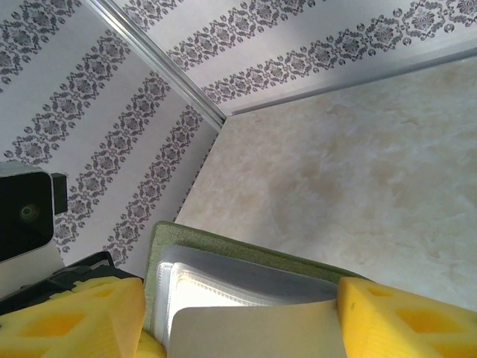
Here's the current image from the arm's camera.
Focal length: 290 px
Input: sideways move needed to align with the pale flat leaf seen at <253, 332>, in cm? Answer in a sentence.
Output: The lateral offset of the pale flat leaf seen at <253, 332> from the gripper fingertips is 0.4 cm right.
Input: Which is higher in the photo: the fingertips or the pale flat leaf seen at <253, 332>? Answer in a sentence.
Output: In the photo, the fingertips appear higher than the pale flat leaf seen at <253, 332>.
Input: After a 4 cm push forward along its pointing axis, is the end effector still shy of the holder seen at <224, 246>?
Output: No
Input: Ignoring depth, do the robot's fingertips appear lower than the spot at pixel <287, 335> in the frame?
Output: No.
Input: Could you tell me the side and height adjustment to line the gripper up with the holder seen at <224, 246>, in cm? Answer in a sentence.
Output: Relative to where the gripper currently aims, the holder seen at <224, 246> lies 0.6 cm left and 0.7 cm up.
